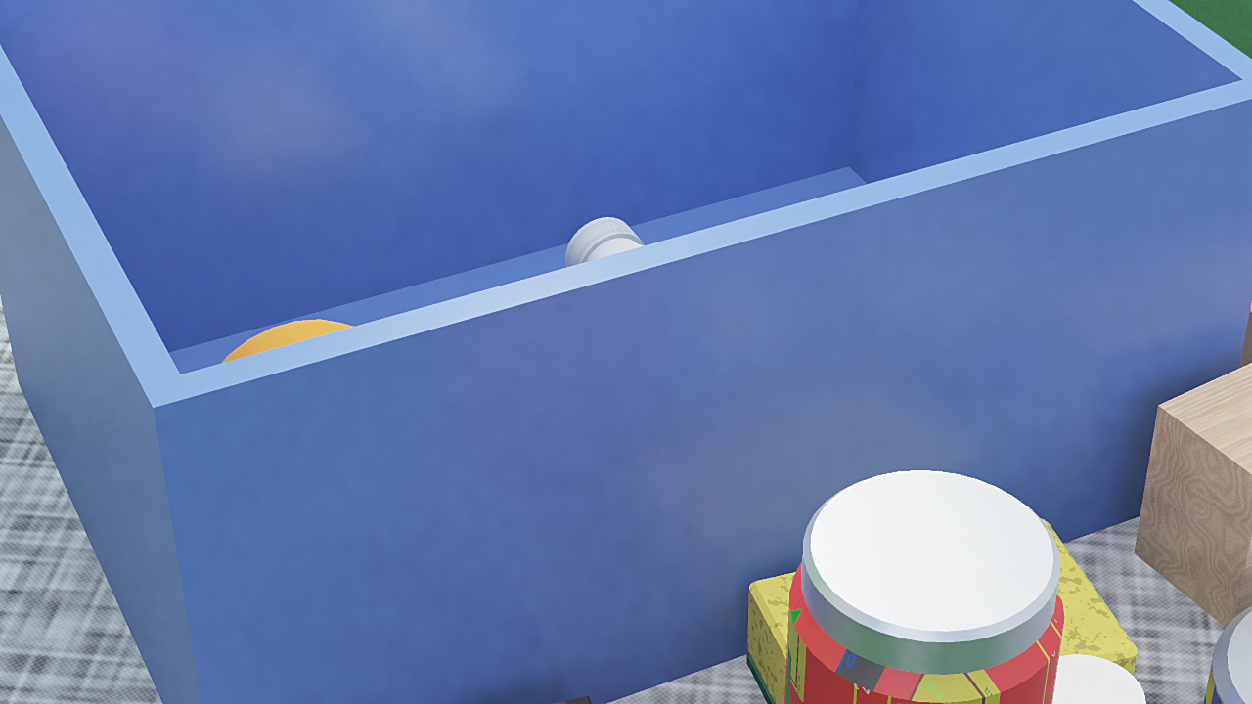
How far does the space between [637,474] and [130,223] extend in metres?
0.267

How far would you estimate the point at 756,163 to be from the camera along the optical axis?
1.005 meters

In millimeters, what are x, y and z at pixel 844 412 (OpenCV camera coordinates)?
(70, 19, 743)

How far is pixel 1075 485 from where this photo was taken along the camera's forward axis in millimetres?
816

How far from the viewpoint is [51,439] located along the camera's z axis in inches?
33.87

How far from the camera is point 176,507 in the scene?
0.644 m

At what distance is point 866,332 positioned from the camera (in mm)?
728

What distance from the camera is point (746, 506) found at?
747 millimetres

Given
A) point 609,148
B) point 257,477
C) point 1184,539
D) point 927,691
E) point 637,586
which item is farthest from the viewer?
point 609,148

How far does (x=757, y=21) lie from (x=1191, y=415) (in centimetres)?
27.5

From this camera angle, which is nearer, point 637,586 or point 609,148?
point 637,586

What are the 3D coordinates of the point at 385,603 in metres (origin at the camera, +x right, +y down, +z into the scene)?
(-0.072, 0.076, 0.700)

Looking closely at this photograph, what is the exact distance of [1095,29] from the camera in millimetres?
826

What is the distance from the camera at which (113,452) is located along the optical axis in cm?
71.5

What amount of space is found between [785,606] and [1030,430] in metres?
0.108

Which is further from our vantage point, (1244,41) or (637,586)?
(1244,41)

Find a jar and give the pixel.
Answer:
(924, 596)

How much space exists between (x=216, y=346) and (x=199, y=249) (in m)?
0.044
